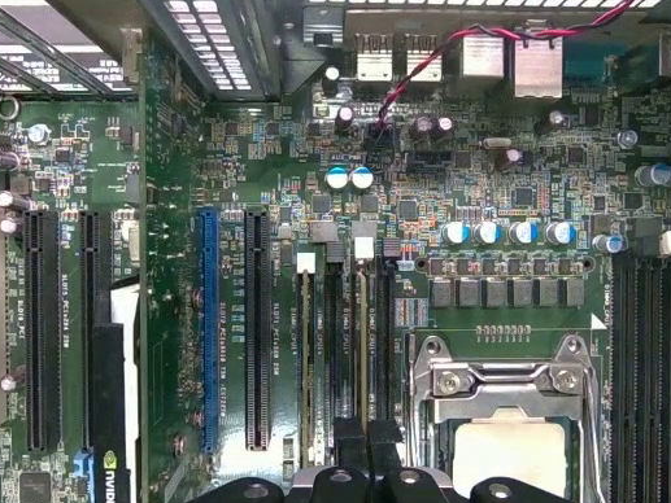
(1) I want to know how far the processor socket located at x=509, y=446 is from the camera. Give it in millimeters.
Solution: 196 mm
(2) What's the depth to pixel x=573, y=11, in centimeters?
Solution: 17 cm
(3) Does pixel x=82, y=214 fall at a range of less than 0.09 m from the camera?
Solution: Nope
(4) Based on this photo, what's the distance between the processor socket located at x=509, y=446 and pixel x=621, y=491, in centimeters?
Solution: 5 cm
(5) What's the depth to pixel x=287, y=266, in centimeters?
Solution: 20 cm
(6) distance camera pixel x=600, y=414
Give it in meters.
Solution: 0.21 m
